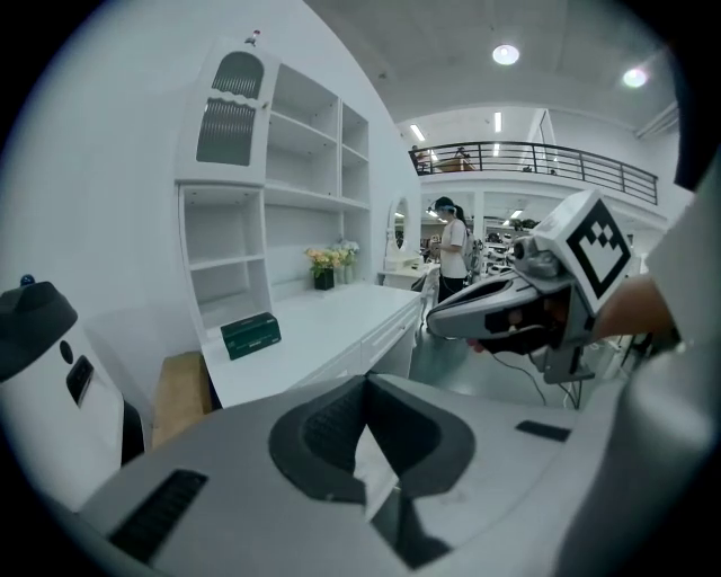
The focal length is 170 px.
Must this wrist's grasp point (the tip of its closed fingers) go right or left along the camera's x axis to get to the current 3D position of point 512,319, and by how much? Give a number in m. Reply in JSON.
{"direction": "right", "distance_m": 0.109}

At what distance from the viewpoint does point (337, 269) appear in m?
1.114

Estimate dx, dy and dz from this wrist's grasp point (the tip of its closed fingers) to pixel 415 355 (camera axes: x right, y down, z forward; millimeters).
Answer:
(489, 592, 1449)

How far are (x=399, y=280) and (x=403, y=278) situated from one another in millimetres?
51

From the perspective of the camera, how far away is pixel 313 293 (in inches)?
38.47

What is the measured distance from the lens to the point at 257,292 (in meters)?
0.696

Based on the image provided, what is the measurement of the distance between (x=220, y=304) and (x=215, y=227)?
346 mm

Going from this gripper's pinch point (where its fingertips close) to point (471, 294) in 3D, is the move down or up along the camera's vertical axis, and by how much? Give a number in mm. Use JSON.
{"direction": "up", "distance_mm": 48}

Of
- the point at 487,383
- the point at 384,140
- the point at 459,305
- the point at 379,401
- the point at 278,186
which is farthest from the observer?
the point at 384,140

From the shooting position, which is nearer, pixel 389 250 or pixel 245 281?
pixel 245 281

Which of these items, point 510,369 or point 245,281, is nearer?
point 245,281

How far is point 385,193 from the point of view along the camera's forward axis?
5.264 feet

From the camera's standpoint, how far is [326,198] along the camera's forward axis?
769 mm

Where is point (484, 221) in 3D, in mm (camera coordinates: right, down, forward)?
(3130, -1773, 3689)

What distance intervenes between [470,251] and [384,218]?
926 mm

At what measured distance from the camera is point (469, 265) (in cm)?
154.3

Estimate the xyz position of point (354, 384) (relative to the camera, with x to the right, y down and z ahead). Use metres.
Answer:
(-0.006, 0.057, 0.094)

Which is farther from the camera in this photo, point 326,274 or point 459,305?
point 326,274

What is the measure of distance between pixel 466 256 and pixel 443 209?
540 mm

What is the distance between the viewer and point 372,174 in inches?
40.98

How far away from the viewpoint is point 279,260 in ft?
2.871

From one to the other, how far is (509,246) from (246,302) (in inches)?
184.74

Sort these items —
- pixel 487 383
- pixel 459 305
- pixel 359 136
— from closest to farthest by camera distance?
pixel 459 305, pixel 359 136, pixel 487 383

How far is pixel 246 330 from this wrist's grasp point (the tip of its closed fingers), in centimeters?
45.0

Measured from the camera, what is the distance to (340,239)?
3.690ft

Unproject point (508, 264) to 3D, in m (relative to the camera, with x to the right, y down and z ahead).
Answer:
(3.290, -0.580, 3.166)

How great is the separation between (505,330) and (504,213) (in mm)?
5628
